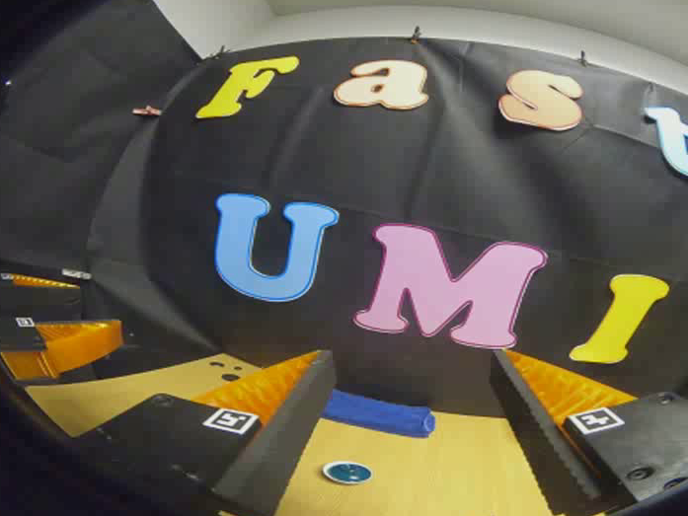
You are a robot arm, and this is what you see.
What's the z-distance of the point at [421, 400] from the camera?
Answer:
Approximately 651 millimeters
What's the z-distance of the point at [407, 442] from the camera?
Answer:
Approximately 605 millimeters
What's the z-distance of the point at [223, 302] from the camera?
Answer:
Approximately 808 millimeters
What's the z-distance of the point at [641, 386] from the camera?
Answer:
Approximately 423 millimeters
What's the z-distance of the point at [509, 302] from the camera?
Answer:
Approximately 549 millimeters
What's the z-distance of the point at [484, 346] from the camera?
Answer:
Approximately 578 millimeters
